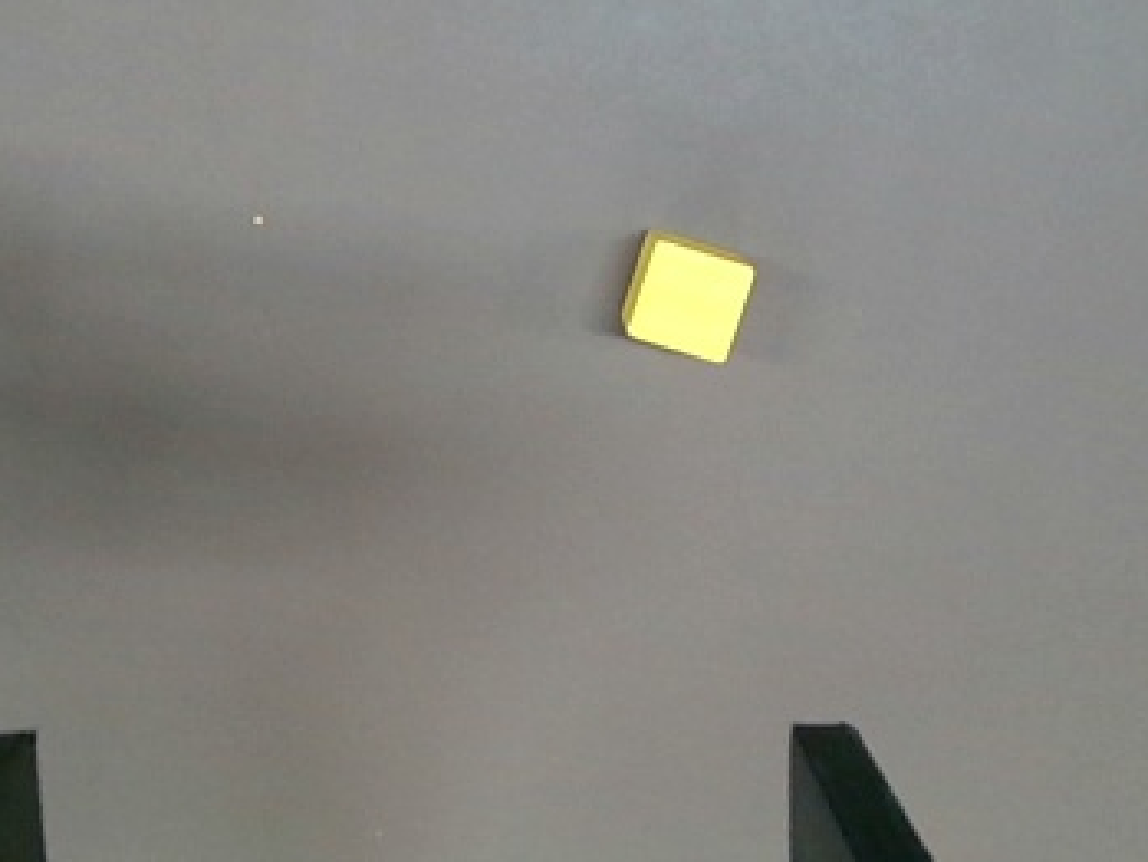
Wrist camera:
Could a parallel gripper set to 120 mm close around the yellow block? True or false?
true
